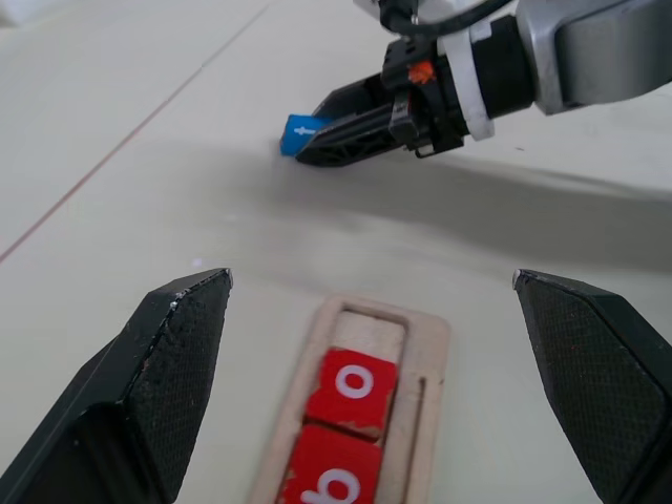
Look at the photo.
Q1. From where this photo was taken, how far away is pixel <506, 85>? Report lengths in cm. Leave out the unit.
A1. 19.1

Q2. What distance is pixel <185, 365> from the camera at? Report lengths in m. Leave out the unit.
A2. 0.074

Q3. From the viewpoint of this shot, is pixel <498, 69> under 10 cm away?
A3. no

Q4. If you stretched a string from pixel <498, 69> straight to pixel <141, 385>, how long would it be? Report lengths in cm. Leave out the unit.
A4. 19.4

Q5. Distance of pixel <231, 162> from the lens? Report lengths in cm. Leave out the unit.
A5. 26.1

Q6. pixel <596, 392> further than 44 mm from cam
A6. yes

